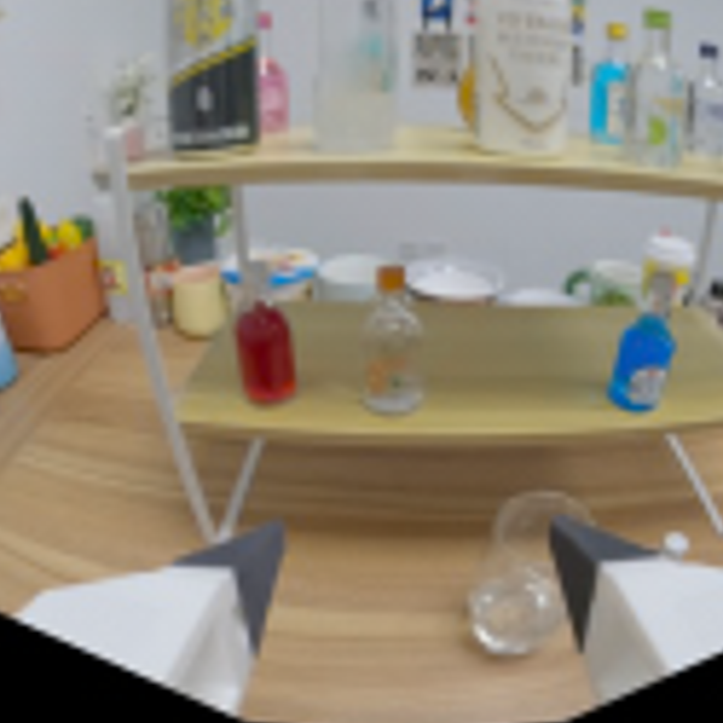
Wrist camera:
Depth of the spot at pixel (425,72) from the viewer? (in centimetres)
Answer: 175.0cm
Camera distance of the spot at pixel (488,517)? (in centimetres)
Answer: 45.0cm
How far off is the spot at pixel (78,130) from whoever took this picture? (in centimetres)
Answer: 115.5cm
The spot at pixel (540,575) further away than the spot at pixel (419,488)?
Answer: Nope
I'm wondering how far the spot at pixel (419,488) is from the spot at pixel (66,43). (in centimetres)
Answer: 137.8cm
